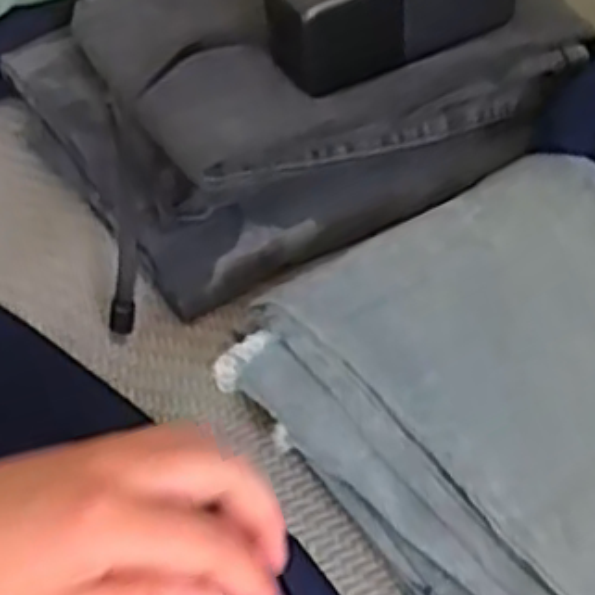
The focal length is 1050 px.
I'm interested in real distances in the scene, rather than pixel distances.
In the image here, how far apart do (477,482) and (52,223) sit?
0.333 m

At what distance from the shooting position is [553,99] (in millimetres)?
566

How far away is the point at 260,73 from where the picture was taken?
1.870 ft

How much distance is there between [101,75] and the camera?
615 millimetres

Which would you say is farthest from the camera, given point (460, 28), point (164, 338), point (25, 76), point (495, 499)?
point (25, 76)

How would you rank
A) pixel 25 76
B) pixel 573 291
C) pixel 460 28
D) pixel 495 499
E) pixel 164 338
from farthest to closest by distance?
pixel 25 76 → pixel 460 28 → pixel 164 338 → pixel 573 291 → pixel 495 499

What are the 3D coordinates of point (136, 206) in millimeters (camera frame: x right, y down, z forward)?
(-85, -47, 551)

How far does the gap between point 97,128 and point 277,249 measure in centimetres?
14.3

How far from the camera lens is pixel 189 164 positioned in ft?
1.712

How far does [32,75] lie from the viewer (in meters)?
0.643

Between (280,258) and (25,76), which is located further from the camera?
(25,76)

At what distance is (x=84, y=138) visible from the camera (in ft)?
1.930

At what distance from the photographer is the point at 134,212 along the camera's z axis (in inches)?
21.74

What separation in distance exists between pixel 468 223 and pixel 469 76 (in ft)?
0.354

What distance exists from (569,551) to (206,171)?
0.248 metres

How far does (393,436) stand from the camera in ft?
1.389

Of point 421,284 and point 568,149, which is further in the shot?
point 568,149

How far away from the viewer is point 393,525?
0.411 m

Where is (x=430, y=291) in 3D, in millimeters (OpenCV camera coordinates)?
(60, -2, 473)

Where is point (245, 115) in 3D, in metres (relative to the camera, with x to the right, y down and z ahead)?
(-0.027, -0.093, 0.543)

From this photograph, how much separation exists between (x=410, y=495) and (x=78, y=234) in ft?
0.894

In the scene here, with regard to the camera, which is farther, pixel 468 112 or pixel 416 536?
pixel 468 112

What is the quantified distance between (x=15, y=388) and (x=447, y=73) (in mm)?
280
